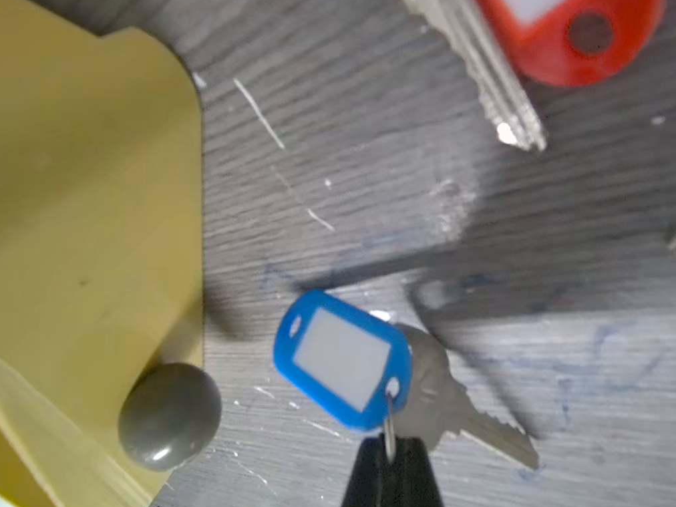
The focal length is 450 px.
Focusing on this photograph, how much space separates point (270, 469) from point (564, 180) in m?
0.210

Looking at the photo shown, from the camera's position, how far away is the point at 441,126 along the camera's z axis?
7.8cm

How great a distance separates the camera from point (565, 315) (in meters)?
0.090

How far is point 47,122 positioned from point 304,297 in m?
0.063

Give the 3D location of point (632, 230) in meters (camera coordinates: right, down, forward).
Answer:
(0.051, -0.004, 0.071)

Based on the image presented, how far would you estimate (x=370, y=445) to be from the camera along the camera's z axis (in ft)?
0.306

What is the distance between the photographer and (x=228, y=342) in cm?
17.5

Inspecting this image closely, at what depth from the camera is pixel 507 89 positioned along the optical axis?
0.066m

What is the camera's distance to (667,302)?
76mm

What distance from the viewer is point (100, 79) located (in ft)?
0.301

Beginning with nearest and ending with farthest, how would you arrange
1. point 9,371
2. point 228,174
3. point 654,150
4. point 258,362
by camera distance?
point 654,150
point 9,371
point 228,174
point 258,362

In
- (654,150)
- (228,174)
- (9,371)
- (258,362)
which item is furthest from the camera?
(258,362)

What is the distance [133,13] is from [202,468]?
25.7 cm

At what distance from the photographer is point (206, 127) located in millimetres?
110

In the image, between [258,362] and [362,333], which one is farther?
[258,362]

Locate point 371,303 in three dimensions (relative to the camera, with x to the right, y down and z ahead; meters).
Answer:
(0.009, 0.012, 0.120)

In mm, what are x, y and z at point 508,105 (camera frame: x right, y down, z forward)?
(28, -22, 68)

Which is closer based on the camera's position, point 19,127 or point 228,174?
point 19,127

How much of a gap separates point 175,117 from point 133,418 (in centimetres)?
8.7

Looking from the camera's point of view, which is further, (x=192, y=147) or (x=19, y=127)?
(x=192, y=147)

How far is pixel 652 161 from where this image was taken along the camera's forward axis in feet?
0.206

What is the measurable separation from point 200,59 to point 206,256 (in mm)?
63

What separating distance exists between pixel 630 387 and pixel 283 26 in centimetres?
10.0
